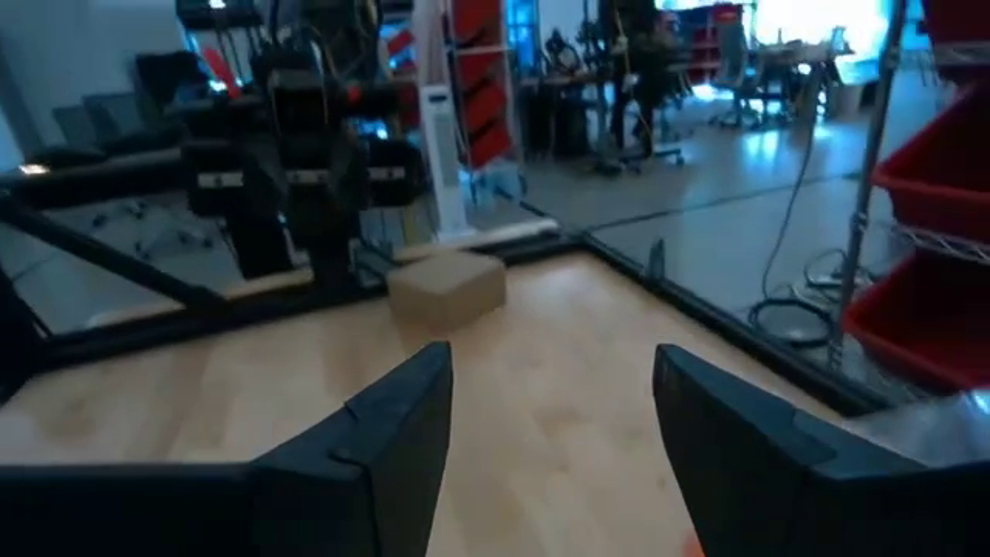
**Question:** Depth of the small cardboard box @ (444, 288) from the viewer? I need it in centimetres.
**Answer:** Approx. 56.4 centimetres.

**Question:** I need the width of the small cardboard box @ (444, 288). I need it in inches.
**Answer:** Approx. 5.8 inches.

